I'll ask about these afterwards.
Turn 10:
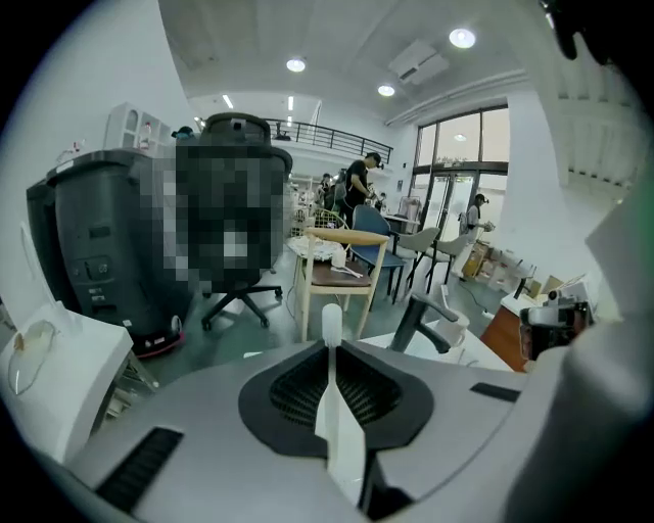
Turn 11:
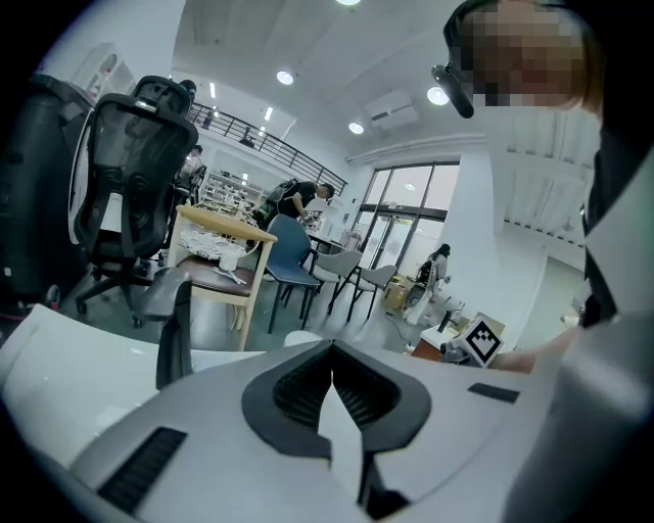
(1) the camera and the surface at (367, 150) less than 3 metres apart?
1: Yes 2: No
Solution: 2
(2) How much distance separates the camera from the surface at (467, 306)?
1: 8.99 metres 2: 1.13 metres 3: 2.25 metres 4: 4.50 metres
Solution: 3
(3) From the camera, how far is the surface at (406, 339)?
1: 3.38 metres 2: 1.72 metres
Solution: 2
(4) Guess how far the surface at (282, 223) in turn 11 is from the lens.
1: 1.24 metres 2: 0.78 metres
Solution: 1
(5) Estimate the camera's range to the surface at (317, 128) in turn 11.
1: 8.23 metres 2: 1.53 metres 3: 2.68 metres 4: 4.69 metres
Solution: 4
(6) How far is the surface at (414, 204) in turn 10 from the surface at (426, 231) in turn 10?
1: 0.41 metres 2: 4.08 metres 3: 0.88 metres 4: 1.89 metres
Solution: 2
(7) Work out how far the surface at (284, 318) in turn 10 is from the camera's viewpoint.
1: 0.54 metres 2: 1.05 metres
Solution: 2
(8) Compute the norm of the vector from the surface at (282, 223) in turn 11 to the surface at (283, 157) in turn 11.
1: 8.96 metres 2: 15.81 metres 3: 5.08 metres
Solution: 3
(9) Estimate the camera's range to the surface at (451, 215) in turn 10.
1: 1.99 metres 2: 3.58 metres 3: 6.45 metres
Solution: 2
